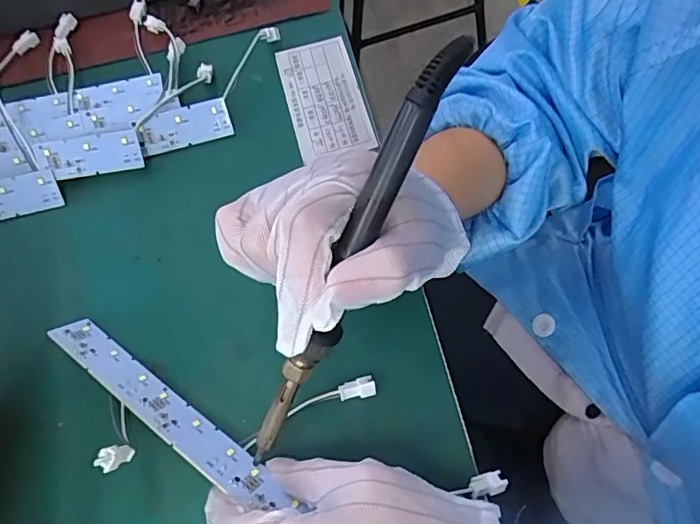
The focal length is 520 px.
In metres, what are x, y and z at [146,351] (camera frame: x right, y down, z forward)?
(-0.117, 0.051, 0.300)

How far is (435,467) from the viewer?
265 millimetres

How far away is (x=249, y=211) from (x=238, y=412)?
11.2 centimetres

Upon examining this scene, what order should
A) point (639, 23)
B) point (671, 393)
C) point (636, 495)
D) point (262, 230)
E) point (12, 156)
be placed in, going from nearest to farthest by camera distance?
point (262, 230) → point (639, 23) → point (671, 393) → point (12, 156) → point (636, 495)

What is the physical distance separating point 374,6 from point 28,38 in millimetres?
1116

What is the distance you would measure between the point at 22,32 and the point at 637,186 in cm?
44.8

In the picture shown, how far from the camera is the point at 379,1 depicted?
4.428 ft

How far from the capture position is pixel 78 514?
0.881 ft

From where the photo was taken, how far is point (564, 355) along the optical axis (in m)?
0.431

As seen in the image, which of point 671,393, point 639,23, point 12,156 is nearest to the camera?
point 639,23

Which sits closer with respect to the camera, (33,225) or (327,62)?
(33,225)

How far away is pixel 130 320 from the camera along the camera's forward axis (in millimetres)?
309

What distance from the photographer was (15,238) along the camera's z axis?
335 millimetres

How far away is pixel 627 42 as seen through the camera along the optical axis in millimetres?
280

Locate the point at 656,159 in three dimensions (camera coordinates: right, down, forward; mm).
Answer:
(176, -59, 300)

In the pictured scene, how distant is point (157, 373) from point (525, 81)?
0.938 feet

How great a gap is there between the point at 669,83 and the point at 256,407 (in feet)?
0.912

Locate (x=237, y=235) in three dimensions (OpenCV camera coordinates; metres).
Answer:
(-0.053, -0.012, 0.245)

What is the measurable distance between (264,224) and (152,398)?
118 mm

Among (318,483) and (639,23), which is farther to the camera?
(639,23)

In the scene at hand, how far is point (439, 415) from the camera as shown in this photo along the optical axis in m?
0.276

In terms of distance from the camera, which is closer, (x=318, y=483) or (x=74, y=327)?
(x=318, y=483)

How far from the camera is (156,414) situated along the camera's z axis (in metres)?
0.265
